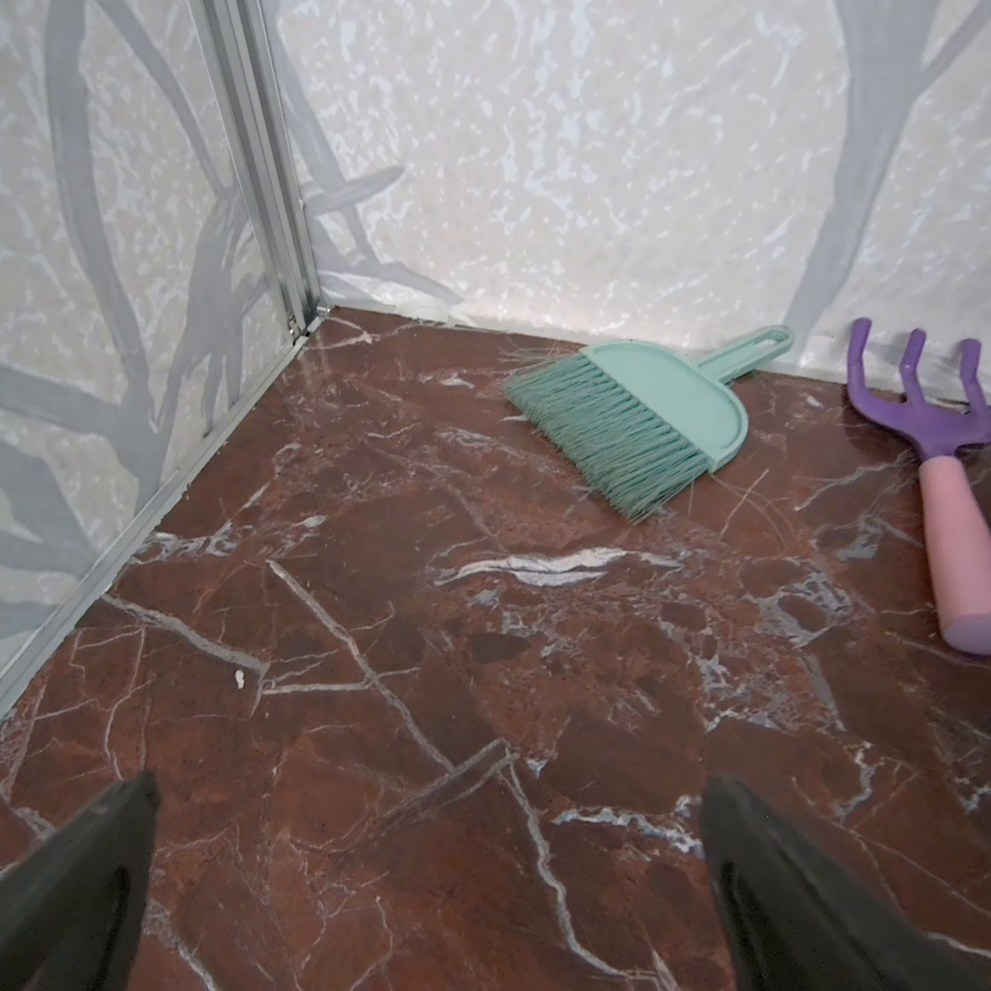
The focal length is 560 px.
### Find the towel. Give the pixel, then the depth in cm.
Not in the image.

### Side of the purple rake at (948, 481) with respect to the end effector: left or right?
Right.

